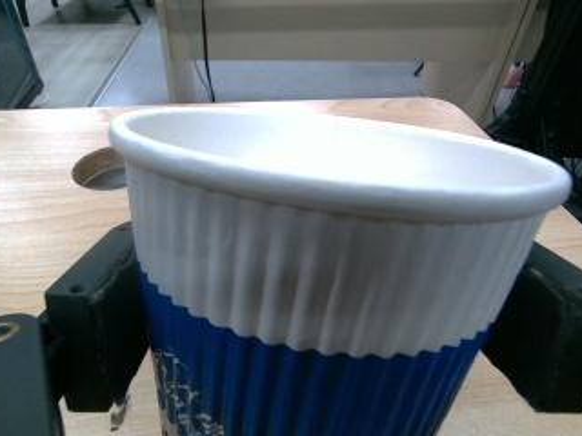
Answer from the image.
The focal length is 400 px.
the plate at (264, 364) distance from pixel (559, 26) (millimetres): Plate not visible
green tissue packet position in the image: Not in frame
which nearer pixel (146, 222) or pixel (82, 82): pixel (146, 222)
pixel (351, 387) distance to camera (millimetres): 57
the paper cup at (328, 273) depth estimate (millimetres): 50
